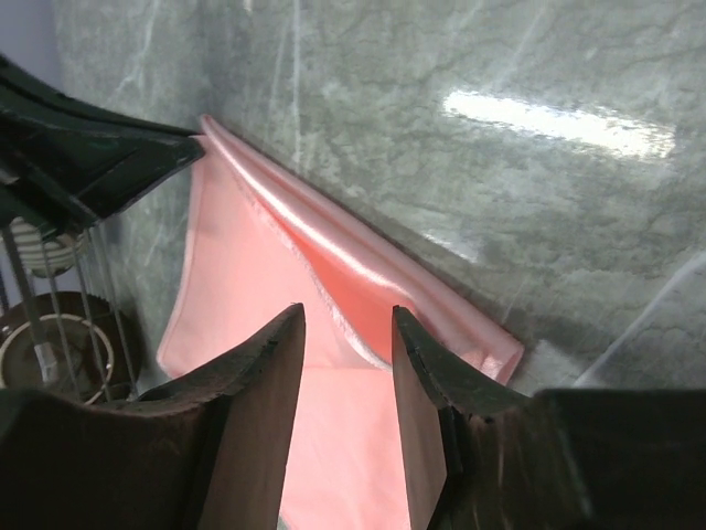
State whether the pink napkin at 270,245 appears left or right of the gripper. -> left
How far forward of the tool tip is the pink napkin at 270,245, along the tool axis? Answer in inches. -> 3.7
